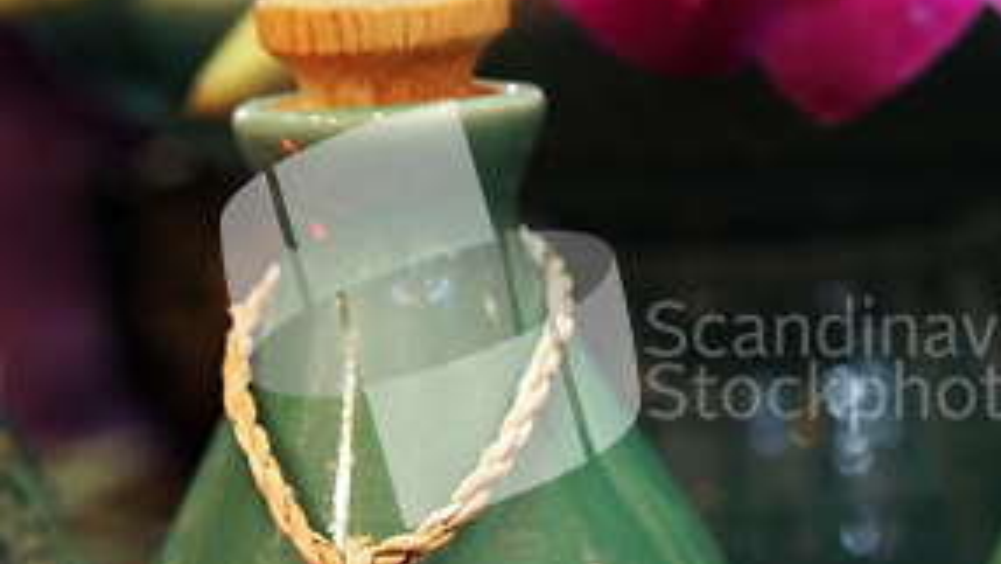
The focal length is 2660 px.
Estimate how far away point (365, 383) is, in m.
0.246
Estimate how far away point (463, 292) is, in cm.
24.9
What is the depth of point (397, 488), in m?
0.242
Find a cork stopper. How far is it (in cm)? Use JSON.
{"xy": [383, 36], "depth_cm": 24.1}
